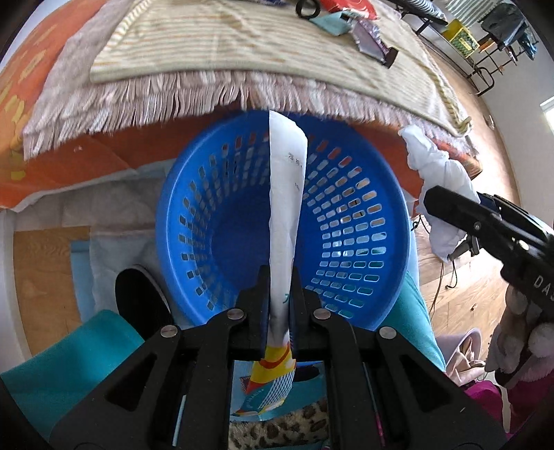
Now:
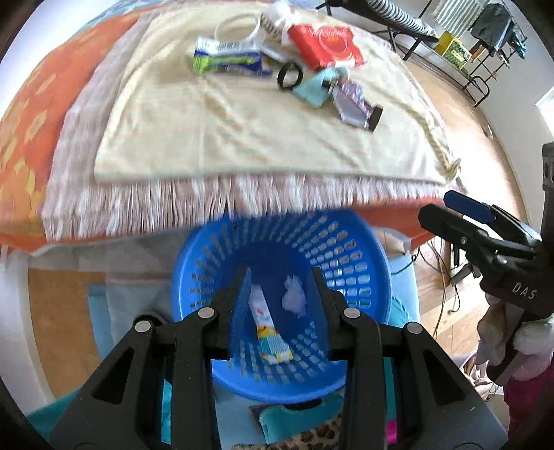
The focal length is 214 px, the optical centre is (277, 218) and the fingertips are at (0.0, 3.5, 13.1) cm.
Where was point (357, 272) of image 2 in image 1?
[371, 229]
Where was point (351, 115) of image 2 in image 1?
[368, 49]
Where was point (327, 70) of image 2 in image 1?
[343, 11]
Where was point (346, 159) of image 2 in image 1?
[366, 80]
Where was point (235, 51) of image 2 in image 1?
out of view
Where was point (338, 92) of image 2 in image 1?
[356, 24]
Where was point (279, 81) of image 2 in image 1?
[297, 10]
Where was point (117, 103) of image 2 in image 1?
[125, 18]
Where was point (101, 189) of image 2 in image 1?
[94, 88]
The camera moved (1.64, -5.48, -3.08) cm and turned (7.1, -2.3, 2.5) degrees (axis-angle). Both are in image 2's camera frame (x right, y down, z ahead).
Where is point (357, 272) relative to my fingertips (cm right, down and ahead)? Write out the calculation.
Same point in image 1: (371, 229)
Lens distortion: too large to triangulate
Depth by eye ≈ 28.2 cm
Right of the camera ≈ 11.3 cm
Down from the camera ≈ 7.7 cm
Offset = (right, down, depth) − fingertips = (11.3, 7.7, 28.2) − (0.0, 3.5, 13.1) = (11.3, 4.2, 15.1) cm
Between the fingers? no
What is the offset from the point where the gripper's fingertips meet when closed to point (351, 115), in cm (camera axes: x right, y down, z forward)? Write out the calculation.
Same point in image 1: (368, 49)
Lens distortion: too large to triangulate
Depth by eye ≈ 21.5 cm
Right of the camera ≈ 8.5 cm
Down from the camera ≈ -11.8 cm
Offset = (right, down, depth) − fingertips = (8.5, -11.8, 21.5) − (0.0, 3.5, 13.1) = (8.5, -15.3, 8.4) cm
Between the fingers? no
